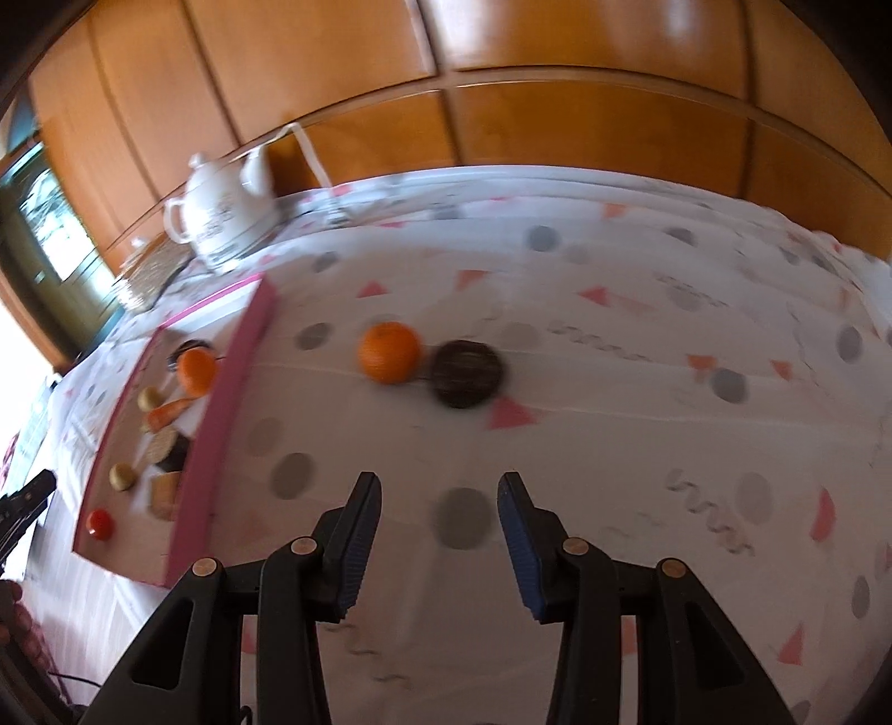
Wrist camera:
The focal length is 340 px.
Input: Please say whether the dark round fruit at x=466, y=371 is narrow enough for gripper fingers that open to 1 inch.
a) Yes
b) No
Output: b)
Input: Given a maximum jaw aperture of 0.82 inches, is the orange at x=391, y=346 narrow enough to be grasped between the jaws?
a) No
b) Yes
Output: a)
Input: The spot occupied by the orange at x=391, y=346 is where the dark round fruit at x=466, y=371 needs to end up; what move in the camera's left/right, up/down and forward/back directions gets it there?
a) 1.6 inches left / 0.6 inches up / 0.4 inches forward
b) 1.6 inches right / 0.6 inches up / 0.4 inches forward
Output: a)
